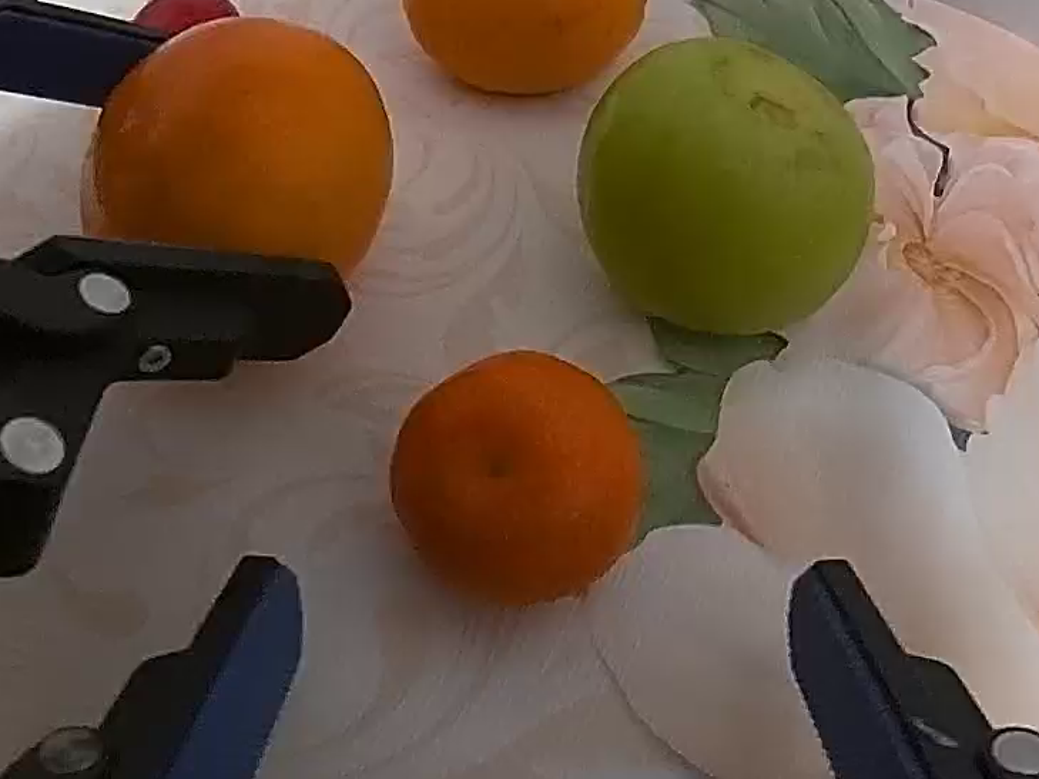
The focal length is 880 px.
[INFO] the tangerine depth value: 11.4 cm
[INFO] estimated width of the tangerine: 3.5 cm
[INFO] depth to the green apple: 13.1 cm
